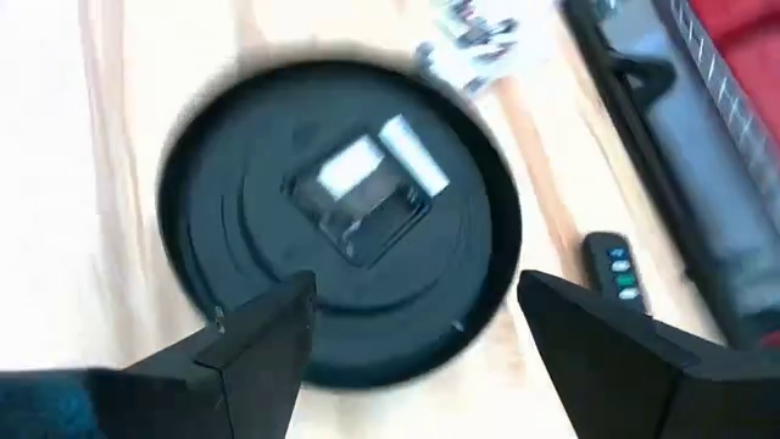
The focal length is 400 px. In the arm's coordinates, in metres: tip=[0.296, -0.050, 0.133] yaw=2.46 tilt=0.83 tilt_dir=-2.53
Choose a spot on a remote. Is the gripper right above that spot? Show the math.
Remote: pixel (611, 267)
Going straight down, the gripper lands at: (348, 338)
Offset right in the image ~ 0.201 m
Offset up in the image ~ 0.062 m
Image right, in the arm's axes = (cos(yaw), sin(yaw)) = (cos(2.46), sin(2.46)) = (-0.777, 0.630)
Image up, in the arm's axes = (-sin(yaw), cos(yaw)) = (-0.630, -0.777)
Move = offset right * image right + offset up * image up = 0.201 * (-0.777, 0.630) + 0.062 * (-0.630, -0.777) = (-0.195, 0.078) m
New position = tip + move = (0.296, -0.050) + (-0.195, 0.078) = (0.101, 0.028) m
Distance to move = sqrt((-0.195)**2 + 0.078**2) = 0.210 m
Lined up (within 0.02 m)? 0.210 >= 0.02, so no
